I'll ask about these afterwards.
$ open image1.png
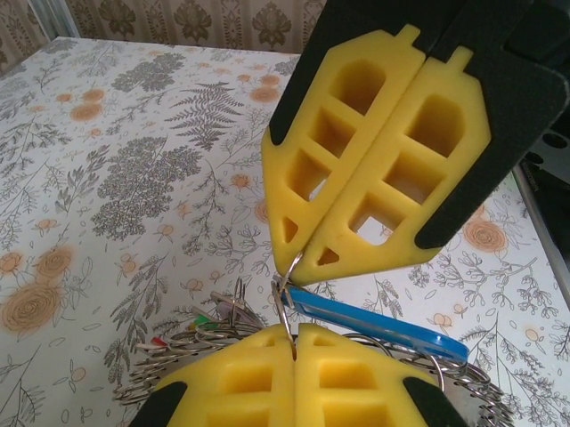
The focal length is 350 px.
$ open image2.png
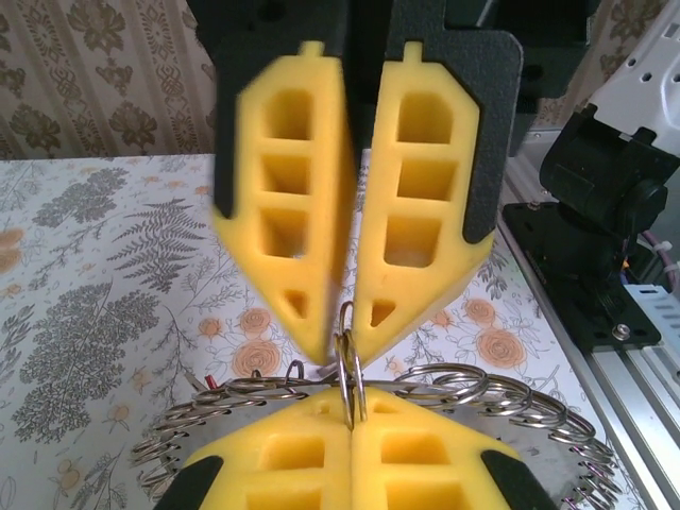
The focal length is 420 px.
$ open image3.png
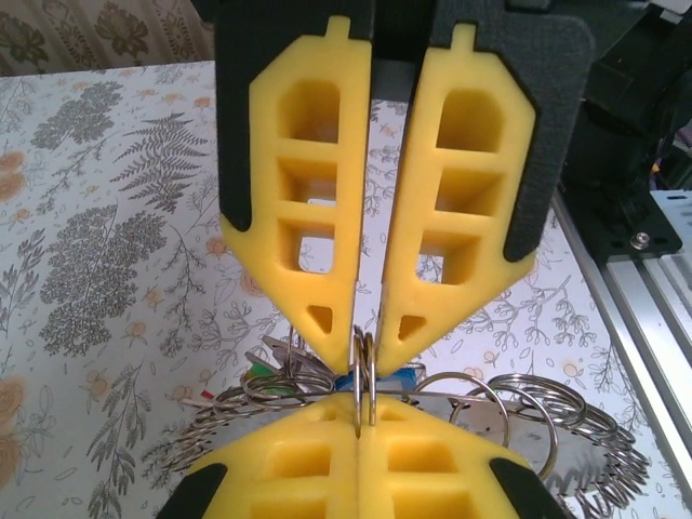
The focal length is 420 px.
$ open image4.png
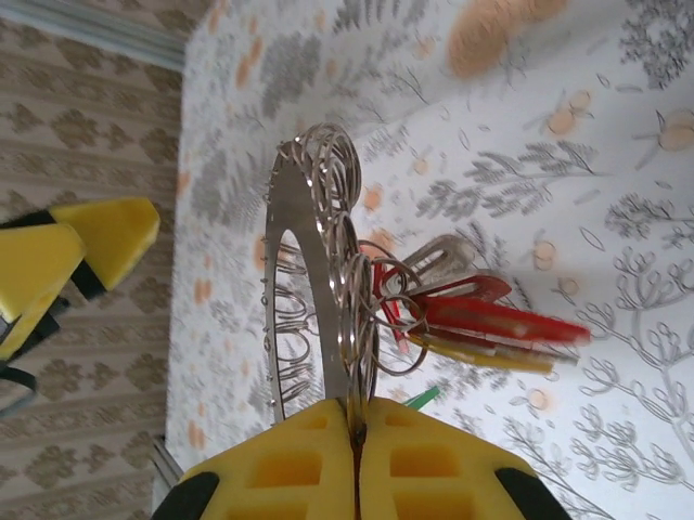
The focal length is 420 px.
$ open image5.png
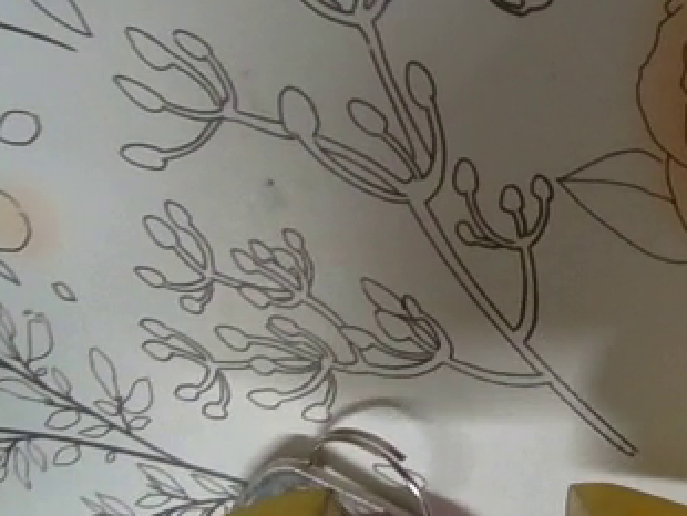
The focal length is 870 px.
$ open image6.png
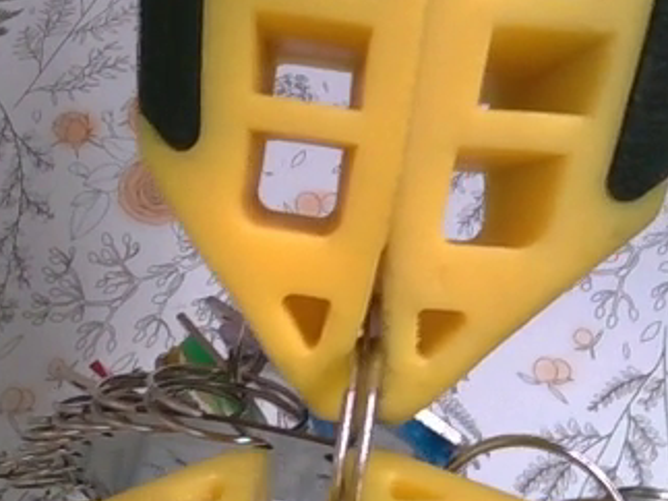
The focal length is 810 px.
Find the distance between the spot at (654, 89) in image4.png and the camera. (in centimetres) 16.5 cm
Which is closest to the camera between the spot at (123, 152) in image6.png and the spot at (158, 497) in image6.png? The spot at (158, 497) in image6.png
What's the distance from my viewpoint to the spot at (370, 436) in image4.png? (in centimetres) 7.3 cm
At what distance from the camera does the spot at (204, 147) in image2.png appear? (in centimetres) 64.1 cm
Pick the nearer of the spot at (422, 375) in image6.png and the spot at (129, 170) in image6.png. The spot at (422, 375) in image6.png
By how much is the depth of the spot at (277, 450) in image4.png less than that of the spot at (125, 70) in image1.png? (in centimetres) 46.1 cm
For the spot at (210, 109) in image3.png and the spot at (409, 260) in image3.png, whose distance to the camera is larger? The spot at (210, 109) in image3.png
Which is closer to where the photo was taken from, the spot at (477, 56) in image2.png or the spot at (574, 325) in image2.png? The spot at (477, 56) in image2.png
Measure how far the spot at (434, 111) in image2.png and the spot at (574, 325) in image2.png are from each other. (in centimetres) 33.7 cm
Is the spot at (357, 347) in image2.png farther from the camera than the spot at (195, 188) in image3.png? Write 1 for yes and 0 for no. 0
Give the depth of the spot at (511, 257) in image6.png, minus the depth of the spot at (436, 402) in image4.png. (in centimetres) -16.3 cm
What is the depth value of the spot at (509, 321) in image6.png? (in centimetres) 8.5 cm
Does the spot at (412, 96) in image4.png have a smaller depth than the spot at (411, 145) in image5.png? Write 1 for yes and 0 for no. 0
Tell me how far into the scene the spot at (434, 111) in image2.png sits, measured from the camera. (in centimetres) 8.3 cm
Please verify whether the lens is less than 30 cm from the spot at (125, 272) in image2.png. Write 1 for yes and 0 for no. 0
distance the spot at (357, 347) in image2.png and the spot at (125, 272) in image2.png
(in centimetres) 39.6 cm
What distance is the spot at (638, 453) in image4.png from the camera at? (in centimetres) 16.3 cm
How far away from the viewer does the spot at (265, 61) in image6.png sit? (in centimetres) 8.0 cm
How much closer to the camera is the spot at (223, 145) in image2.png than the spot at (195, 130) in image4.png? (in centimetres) 58.2 cm
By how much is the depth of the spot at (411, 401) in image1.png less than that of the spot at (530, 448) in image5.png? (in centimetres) 4.5 cm
